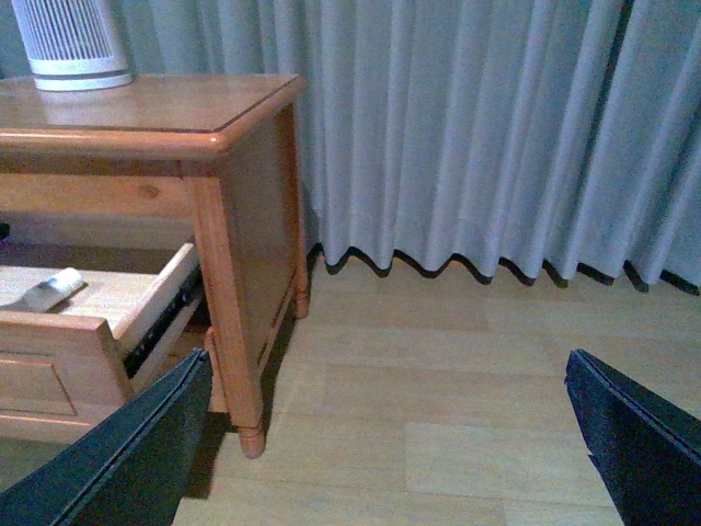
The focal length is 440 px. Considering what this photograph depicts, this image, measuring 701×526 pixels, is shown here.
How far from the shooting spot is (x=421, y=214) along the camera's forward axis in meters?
1.050

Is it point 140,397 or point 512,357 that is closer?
point 140,397

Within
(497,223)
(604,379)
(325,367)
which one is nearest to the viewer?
(604,379)

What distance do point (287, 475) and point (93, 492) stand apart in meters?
0.652

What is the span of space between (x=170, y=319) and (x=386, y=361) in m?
0.511

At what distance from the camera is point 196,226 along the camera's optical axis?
1.457ft

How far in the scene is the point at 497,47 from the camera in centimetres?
84.5

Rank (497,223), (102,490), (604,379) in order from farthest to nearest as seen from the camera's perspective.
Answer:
(497,223), (604,379), (102,490)

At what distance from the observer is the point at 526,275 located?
3.555 feet

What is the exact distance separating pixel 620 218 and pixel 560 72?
1.219 ft

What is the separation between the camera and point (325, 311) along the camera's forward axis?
39.82 inches

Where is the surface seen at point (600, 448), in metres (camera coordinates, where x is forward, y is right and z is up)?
(0.088, 0.051, -0.037)

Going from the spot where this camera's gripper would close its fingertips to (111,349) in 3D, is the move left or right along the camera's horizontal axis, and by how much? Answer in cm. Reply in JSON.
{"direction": "left", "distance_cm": 18.5}

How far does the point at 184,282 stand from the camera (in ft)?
1.554

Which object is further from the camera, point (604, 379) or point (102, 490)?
point (604, 379)

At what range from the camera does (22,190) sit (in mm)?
436

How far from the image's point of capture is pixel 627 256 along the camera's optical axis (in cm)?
110.5

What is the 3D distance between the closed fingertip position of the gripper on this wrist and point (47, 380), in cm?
35.3

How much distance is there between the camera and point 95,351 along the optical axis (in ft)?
1.043

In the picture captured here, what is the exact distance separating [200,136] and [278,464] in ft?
1.642

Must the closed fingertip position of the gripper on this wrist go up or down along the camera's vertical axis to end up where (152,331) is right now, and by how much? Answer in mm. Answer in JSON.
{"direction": "down", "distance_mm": 37}

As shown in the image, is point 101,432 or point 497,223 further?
point 497,223

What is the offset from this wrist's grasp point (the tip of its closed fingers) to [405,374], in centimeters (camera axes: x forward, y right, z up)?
(74.0, 9.8, -18.2)

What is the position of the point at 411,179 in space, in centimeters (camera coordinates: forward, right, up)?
(100.3, 13.9, 20.5)

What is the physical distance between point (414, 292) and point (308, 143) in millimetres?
437

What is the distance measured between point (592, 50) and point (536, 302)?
547mm

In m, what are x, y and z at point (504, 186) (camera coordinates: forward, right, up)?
(0.953, 0.337, 0.178)
